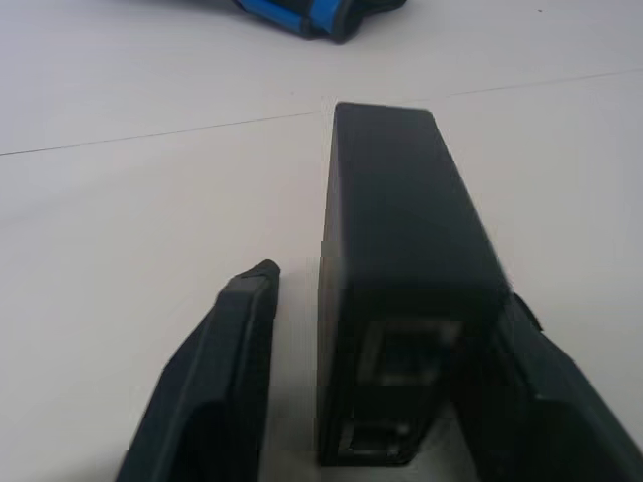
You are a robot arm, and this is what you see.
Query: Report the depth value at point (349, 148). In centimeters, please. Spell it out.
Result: seven centimetres
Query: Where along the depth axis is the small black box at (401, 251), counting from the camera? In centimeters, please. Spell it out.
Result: five centimetres
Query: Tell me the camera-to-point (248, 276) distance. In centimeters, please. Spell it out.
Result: ten centimetres
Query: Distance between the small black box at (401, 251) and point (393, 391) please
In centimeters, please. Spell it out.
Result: three centimetres
